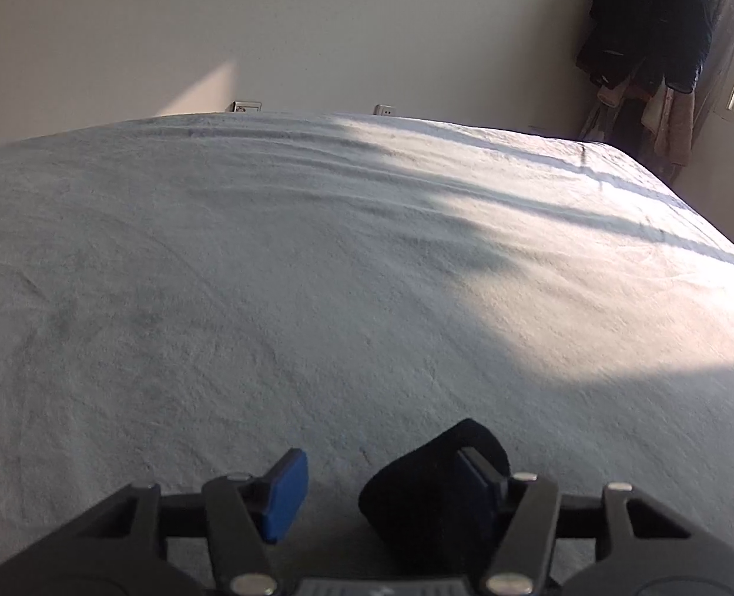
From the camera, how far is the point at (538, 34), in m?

1.552 meters

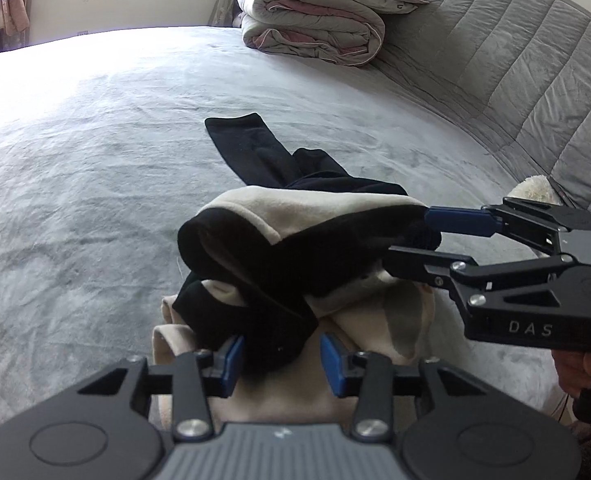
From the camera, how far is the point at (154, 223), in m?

0.266 meters

